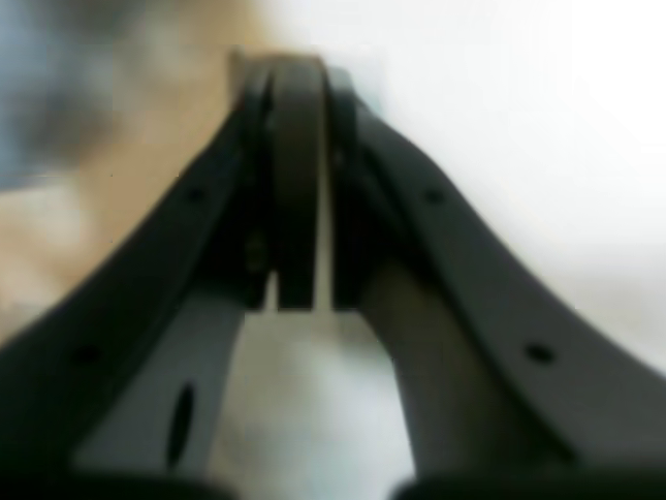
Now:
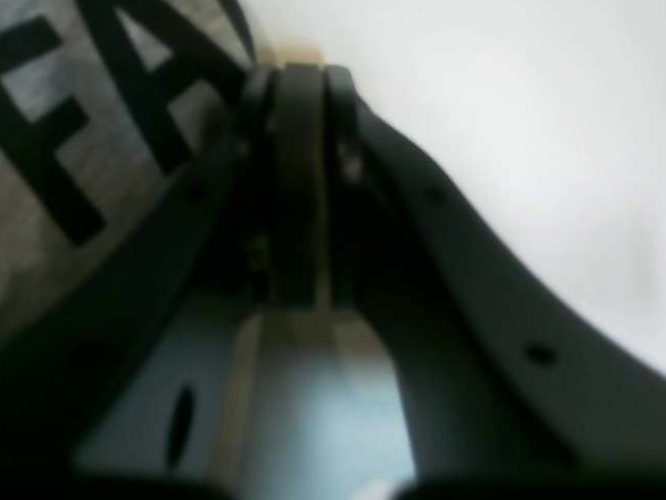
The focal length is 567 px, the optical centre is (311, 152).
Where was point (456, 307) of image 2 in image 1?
on the gripper
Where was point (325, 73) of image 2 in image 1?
moved
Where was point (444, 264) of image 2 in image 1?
on the gripper
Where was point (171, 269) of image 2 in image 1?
on the gripper
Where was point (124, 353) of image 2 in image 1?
on the gripper
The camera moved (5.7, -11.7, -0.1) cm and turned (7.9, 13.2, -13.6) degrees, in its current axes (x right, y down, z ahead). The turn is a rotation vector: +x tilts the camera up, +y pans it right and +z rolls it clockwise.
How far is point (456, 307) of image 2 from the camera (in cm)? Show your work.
Match in image 1: it moves with the camera, so can't triangulate
Depth ≈ 6.3 cm
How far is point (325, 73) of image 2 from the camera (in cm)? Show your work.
Match in image 1: it moved, so can't triangulate
Depth ≈ 11.0 cm
